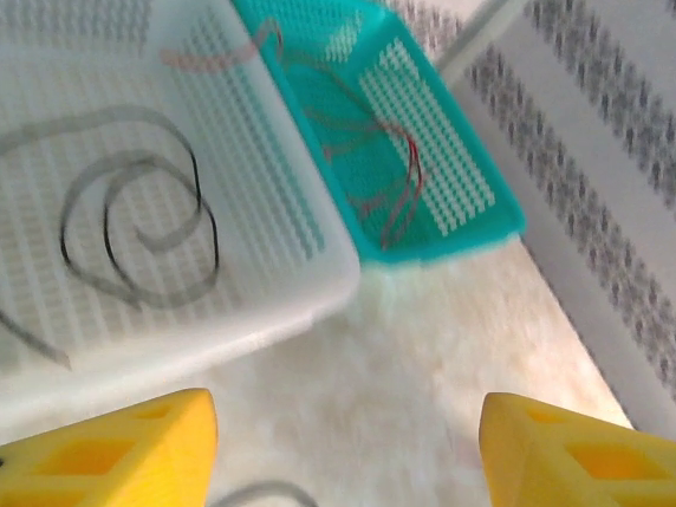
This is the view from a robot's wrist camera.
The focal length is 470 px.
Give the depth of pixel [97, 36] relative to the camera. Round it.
Depth: 0.41 m.
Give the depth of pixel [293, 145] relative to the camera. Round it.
Depth: 0.37 m.
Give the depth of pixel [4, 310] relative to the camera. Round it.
Depth: 0.30 m.
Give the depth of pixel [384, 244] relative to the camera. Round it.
Depth: 0.52 m.
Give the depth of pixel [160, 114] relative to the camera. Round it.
Depth: 0.44 m.
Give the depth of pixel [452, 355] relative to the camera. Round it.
Depth: 0.50 m.
